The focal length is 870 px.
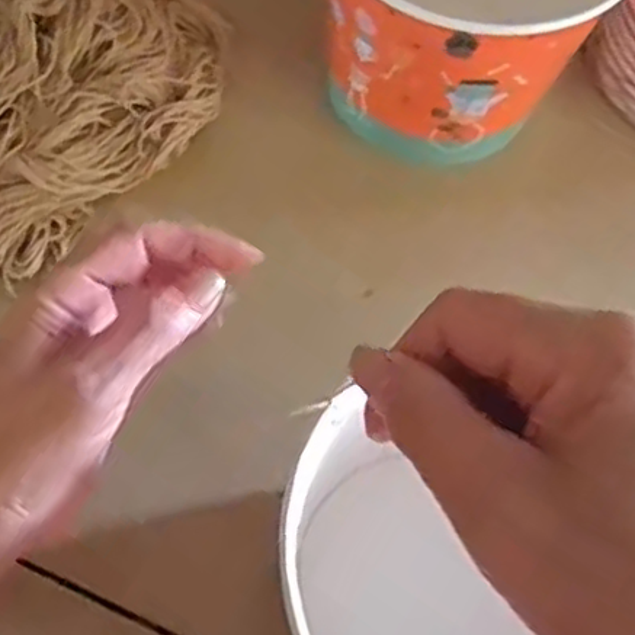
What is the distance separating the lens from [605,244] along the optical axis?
55.9 cm

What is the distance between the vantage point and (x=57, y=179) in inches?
18.12

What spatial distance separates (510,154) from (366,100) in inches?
4.91

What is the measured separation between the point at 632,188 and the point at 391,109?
170mm

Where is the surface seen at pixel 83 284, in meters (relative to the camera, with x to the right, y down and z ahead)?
(-0.085, -0.012, 0.309)

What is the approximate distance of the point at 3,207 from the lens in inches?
17.92

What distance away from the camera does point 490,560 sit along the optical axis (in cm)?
19.8

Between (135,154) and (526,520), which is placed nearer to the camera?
(526,520)

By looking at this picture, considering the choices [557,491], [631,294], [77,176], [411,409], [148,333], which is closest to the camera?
[557,491]

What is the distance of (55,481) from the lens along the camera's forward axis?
0.964 feet

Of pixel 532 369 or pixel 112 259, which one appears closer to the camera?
pixel 532 369

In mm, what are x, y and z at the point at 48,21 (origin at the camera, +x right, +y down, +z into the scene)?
(-156, -172, 483)

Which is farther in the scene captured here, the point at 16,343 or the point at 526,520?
the point at 16,343

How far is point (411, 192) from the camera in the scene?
1.914 feet

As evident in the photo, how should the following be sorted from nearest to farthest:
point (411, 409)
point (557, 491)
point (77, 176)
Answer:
point (557, 491)
point (411, 409)
point (77, 176)

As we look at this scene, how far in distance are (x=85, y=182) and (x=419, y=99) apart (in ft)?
0.620

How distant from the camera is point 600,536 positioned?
0.182 meters

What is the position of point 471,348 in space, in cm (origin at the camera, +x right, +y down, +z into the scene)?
(3.8, 0.7, 22.0)

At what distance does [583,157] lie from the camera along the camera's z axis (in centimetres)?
55.4

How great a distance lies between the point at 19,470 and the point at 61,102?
0.828ft

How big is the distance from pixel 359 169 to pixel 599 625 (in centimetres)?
43.7

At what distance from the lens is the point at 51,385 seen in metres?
0.288

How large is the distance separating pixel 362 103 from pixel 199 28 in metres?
0.118
